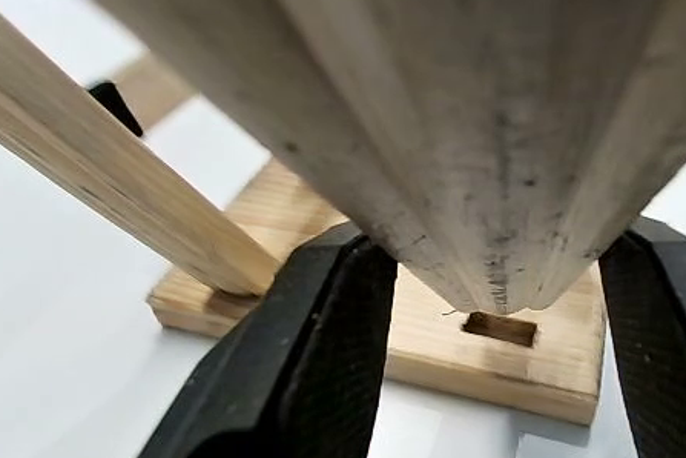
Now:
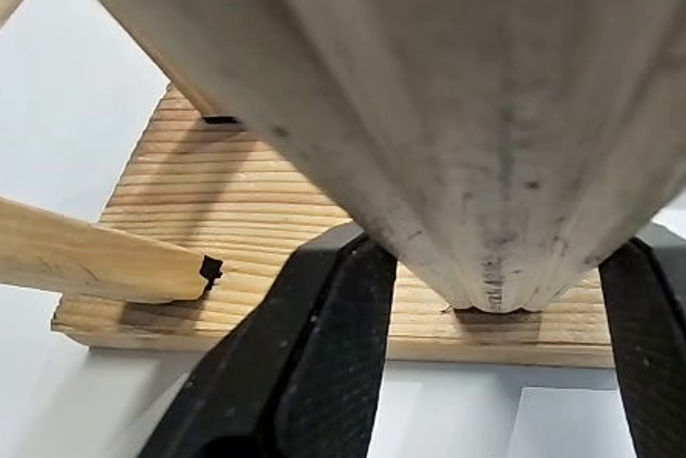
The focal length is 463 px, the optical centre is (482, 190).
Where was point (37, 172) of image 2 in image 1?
[3, 216]
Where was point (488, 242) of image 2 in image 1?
on the gripper
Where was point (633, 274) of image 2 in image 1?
on the gripper
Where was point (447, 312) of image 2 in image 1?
hidden
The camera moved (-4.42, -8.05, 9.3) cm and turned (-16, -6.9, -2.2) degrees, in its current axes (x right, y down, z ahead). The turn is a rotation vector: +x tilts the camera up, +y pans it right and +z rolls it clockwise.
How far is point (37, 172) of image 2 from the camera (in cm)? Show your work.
Match in image 1: (3, 216)
Lens distortion: small
Corrected for the turn = (3, 216) rotated by (16, 6.9, 2.2) degrees = (97, 73)
Shift in y = 73 - 172 = -99 px
Pixels from centre = 73 - 190 = -117 px
Depth = (focal length × move down - pixels from centre × move ahead) / shift = (463 × (-8.05) - (-117) × 9.3) / (-99) = (-3727.15 - (-1088.1)) / (-99) = -2639.05 / (-99) = 26.7 cm
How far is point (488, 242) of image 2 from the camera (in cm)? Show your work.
Match in image 1: it moves with the camera, so can't triangulate
Estimated depth ≈ 6.9 cm
